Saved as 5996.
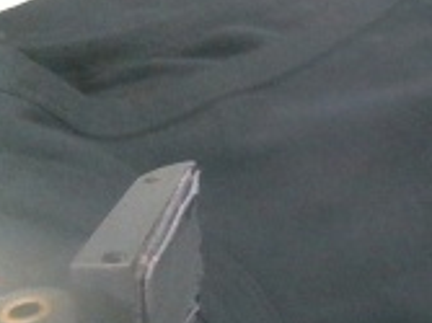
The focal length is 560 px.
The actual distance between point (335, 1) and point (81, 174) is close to 12.4 centimeters.
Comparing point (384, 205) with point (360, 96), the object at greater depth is point (360, 96).
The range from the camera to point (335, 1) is 23.3 centimeters.
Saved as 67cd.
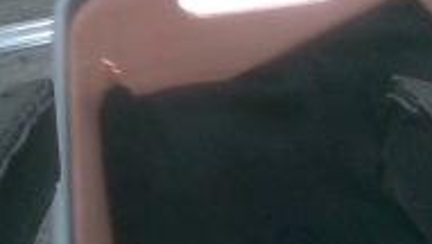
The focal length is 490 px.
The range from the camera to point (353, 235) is 20.7 centimeters.
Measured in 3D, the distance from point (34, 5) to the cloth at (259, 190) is 121.6 centimeters.
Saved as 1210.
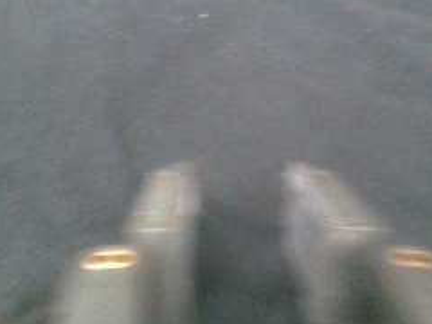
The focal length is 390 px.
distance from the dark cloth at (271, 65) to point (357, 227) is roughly 10.3 centimeters
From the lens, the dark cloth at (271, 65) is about 16.5 centimeters away.
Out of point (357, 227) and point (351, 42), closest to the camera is point (357, 227).
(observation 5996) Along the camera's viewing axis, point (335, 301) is 15.4 centimeters out.
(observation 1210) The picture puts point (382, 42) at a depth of 17.2 centimeters.
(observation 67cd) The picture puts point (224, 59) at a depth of 26.3 centimeters.
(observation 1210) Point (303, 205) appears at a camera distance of 9.6 centimeters.
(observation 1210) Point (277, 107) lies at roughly 15.6 centimeters from the camera.
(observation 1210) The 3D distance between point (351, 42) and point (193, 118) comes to 7.7 centimeters.
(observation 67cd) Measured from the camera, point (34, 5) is 127.1 centimeters away.
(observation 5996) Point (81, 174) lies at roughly 19.7 centimeters from the camera.
